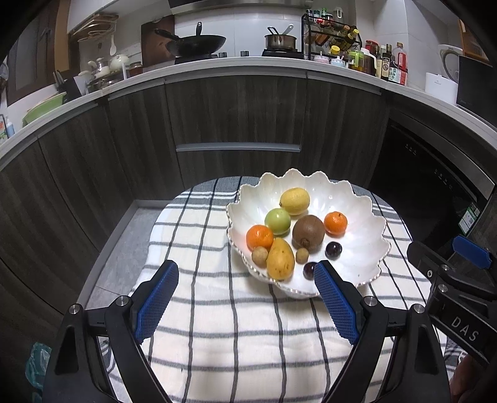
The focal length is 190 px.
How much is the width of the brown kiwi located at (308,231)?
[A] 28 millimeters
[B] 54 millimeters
B
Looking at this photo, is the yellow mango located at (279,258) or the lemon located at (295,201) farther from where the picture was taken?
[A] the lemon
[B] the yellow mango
A
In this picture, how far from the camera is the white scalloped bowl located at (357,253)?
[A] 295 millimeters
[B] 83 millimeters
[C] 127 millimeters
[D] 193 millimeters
A
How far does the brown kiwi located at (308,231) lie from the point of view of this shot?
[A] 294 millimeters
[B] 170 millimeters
A
